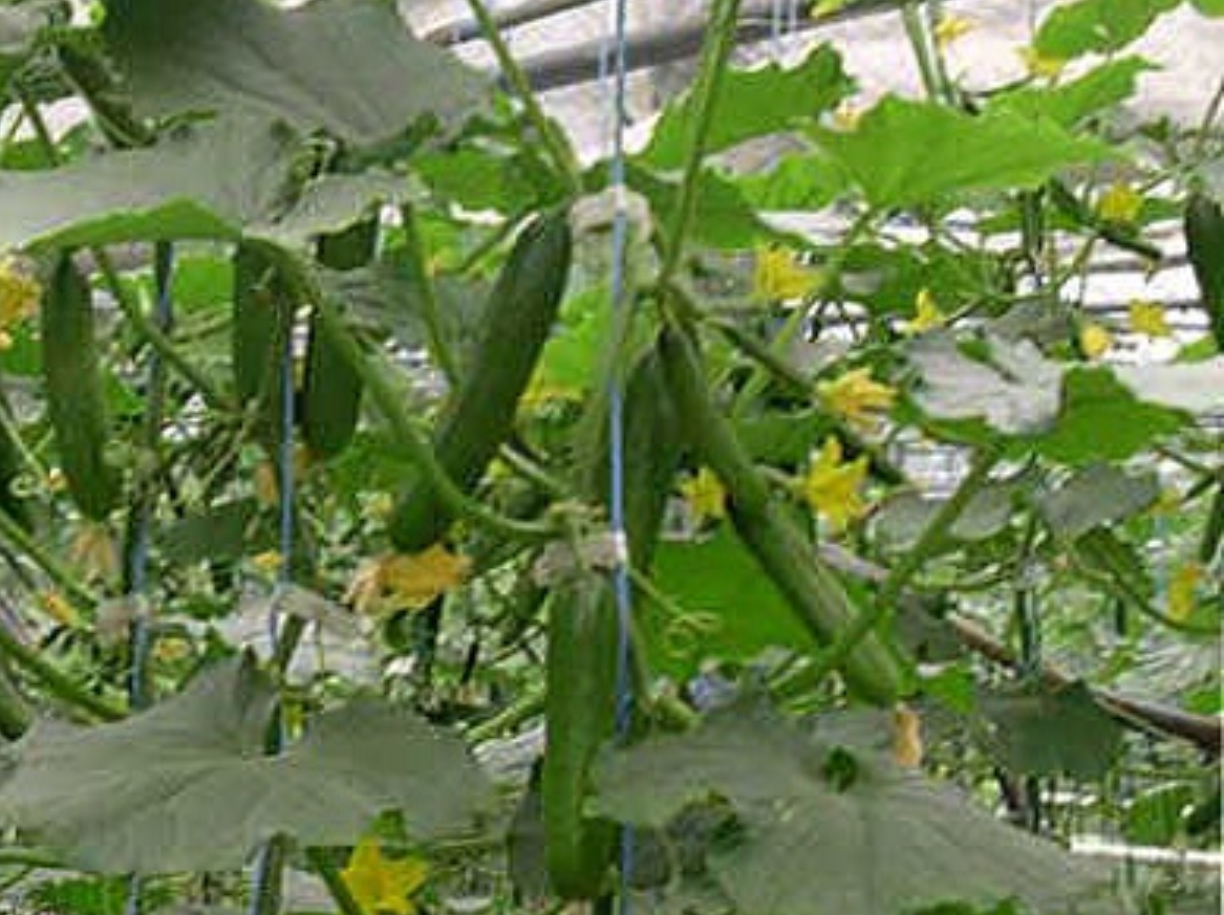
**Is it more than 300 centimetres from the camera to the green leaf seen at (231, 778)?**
no

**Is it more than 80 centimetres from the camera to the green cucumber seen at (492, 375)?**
yes

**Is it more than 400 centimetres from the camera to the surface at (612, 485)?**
no

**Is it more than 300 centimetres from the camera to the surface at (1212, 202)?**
no

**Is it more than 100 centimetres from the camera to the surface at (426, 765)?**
yes

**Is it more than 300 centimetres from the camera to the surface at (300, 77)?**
no

